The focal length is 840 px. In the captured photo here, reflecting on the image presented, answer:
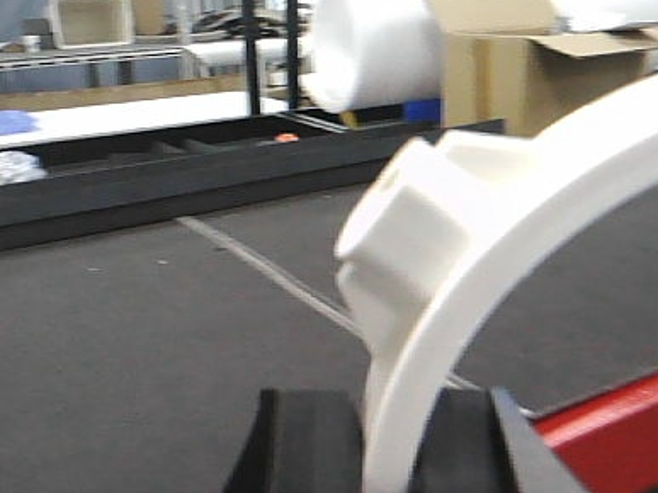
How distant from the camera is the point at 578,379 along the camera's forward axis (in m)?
0.82

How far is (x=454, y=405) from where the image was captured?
11.3 centimetres

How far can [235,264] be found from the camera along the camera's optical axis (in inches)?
49.17

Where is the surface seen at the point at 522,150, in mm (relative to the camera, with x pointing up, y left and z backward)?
(12, -25, -107)

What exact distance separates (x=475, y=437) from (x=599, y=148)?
3.9 centimetres

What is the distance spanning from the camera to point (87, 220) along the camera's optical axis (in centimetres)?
142.5

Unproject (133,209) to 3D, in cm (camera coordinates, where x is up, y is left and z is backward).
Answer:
(6.2, 32.9, -146.7)

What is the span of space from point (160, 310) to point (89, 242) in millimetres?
354

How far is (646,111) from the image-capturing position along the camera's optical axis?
0.10 meters

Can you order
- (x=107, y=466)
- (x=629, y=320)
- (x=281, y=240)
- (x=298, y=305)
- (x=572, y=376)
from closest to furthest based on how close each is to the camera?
(x=107, y=466), (x=572, y=376), (x=629, y=320), (x=298, y=305), (x=281, y=240)

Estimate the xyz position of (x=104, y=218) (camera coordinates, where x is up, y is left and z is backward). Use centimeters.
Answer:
(4.7, 36.9, -144.0)

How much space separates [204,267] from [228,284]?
90mm

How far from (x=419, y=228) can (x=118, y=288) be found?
44.02 inches

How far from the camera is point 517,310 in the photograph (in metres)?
1.00

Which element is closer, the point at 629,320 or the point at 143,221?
the point at 629,320

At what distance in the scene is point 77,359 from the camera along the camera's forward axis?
3.167 feet

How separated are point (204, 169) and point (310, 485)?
4.828ft

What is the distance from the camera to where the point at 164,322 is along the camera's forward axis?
1055 mm

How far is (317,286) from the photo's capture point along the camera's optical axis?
1144 millimetres

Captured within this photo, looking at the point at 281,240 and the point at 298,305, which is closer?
the point at 298,305

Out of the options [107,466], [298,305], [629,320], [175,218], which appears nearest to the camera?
[107,466]

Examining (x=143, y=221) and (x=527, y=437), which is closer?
(x=527, y=437)
